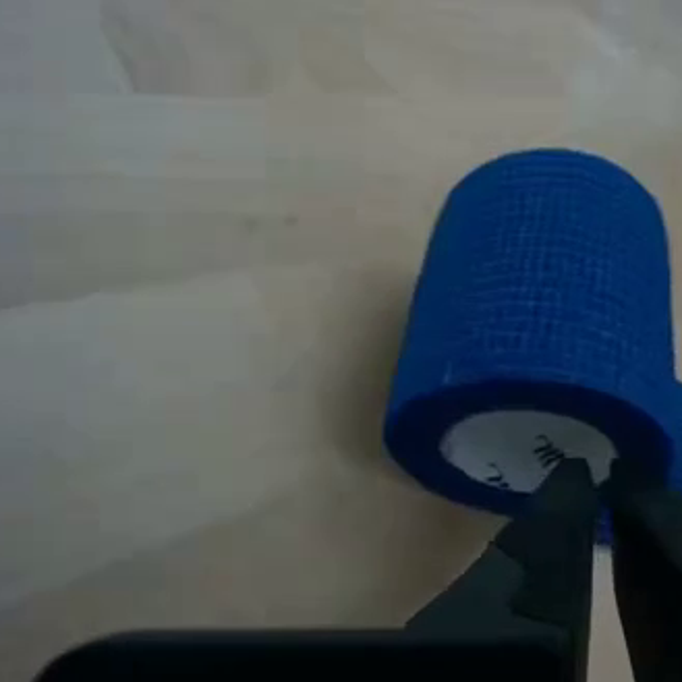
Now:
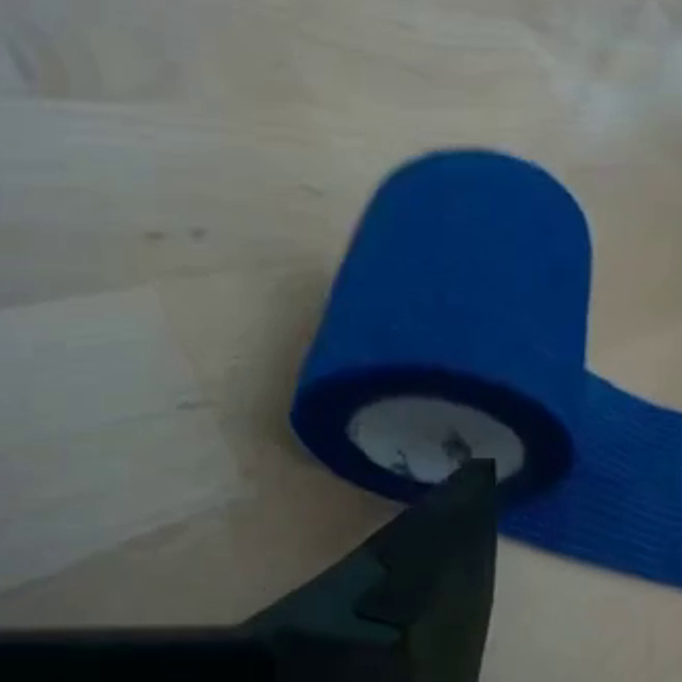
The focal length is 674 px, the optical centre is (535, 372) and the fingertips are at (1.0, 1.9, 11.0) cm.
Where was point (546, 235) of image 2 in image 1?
[627, 237]
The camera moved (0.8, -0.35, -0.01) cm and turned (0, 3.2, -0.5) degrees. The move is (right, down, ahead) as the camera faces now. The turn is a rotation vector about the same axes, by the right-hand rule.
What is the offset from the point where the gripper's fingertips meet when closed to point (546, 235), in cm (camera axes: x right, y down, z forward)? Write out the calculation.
Match in image 1: (627, 237)
Lens distortion: small
Without the rotation = (627, 237) rotated by (0, -3.2, 0.5) degrees = (590, 238)
Parallax in x = 590 − 546 = 44 px
Pixels from centre = 590 − 535 = 55 px
Depth = (focal length × move right − pixels from centre × move ahead) ÷ parallax = (674 × 0.8 − 55 × (-0.01)) ÷ 44 = (539.2 − (-0.55)) ÷ 44 = 539.75 ÷ 44 = 12.3 cm
Right of the camera = (x − centre x) × depth ÷ focal length = (546 − 535) × 12.3 ÷ 674 = 0.2 cm
Down from the camera = (y − centre y) × depth ÷ focal length = (235 − 372) × 12.3 ÷ 674 = -2.5 cm
From the fingertips = (right, down, depth) − fingertips = (0.2, -2.5, 12.3) − (1.0, 1.9, 11.0) = (-0.8, -4.4, 1.3) cm
Between the fingers? no
